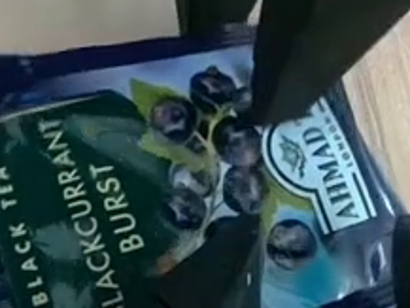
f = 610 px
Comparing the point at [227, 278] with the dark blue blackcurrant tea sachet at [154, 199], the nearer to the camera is the point at [227, 278].
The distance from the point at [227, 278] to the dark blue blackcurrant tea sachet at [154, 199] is 0.04 metres.
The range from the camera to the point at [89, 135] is 0.13 metres.
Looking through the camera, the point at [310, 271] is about 0.11 metres away.
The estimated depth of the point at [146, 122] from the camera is 0.13 metres.
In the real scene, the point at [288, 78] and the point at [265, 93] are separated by 0.01 metres, point to point.
